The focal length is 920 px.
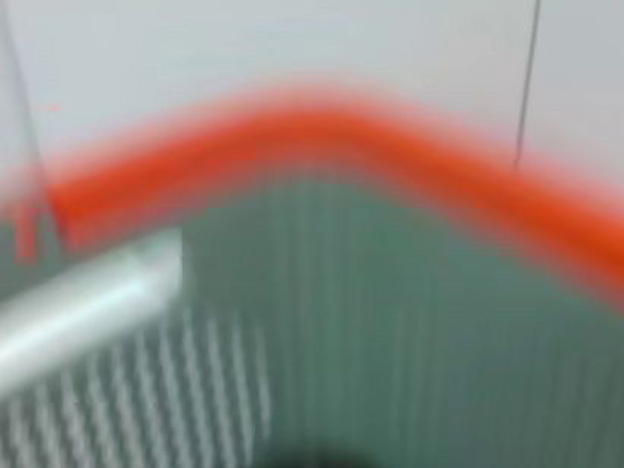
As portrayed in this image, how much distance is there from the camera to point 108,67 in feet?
1.793

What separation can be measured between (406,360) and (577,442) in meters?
0.078

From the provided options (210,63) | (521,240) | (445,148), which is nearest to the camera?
(521,240)

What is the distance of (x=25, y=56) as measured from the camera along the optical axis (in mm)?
608

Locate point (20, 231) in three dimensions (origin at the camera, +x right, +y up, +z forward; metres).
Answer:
(-0.107, 0.001, 0.346)

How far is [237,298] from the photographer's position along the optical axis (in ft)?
1.211

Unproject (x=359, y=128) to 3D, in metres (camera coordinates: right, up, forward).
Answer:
(0.020, 0.045, 0.395)

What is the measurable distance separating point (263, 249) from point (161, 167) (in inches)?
2.22

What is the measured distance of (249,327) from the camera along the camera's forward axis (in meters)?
0.379

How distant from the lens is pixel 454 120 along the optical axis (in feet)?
1.245

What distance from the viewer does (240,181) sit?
0.355 meters

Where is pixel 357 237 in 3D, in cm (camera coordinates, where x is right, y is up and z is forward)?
(1.8, -0.1, 36.2)

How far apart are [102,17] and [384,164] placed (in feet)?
0.794

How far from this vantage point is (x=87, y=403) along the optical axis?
351 millimetres

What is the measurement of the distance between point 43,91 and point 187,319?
30.5 cm

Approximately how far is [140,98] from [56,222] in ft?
0.643

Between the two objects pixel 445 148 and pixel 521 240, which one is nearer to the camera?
pixel 521 240

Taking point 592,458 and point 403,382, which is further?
point 403,382

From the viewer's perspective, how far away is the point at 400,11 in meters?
0.380

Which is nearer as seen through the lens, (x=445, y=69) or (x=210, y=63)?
(x=445, y=69)

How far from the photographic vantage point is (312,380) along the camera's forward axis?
15.89 inches

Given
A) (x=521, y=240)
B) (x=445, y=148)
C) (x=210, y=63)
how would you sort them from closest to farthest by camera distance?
(x=521, y=240)
(x=445, y=148)
(x=210, y=63)

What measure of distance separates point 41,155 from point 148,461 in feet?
1.117
